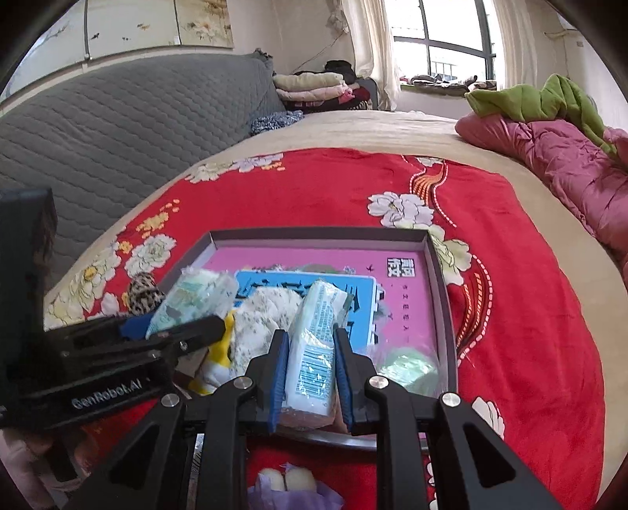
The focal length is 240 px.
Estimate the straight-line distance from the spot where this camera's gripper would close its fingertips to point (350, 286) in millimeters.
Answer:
124

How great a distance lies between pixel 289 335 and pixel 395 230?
19.8 centimetres

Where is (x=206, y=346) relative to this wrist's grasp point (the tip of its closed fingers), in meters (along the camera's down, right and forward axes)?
(0.011, -0.070, 0.013)

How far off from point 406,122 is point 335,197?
0.95 meters

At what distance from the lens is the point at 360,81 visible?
5.714 feet

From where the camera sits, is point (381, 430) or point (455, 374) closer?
point (381, 430)

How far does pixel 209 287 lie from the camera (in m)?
0.15

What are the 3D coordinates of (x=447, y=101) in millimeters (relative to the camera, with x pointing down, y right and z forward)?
(-1854, 1453, 1765)

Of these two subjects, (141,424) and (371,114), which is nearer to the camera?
(141,424)

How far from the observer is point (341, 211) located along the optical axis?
0.35 meters

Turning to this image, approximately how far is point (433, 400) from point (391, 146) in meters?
0.70

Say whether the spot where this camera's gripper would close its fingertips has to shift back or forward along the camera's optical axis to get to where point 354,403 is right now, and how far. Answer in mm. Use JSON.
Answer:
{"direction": "back", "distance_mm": 57}

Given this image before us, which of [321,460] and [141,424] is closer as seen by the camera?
[141,424]

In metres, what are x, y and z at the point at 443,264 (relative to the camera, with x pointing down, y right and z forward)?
(-0.012, 0.149, 0.244)

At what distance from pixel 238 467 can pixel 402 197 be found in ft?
1.30

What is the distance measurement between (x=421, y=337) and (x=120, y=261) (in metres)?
0.47

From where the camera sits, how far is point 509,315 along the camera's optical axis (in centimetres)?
17.9

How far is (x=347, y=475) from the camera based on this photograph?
11.6 cm

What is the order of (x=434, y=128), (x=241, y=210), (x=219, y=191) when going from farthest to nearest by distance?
(x=434, y=128) > (x=219, y=191) > (x=241, y=210)

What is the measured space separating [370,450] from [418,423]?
0.07 metres

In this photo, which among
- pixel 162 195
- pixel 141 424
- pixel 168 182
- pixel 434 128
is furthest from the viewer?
pixel 434 128

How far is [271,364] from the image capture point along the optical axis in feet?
0.30

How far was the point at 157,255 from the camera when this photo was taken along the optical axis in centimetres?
33.8

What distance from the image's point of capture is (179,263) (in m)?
0.28

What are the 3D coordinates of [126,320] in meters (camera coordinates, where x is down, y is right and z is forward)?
(0.034, -0.137, 0.138)

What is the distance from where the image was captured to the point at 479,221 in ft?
0.95

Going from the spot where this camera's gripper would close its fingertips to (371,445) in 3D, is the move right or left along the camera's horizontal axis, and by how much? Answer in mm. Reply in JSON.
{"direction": "right", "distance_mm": 33}
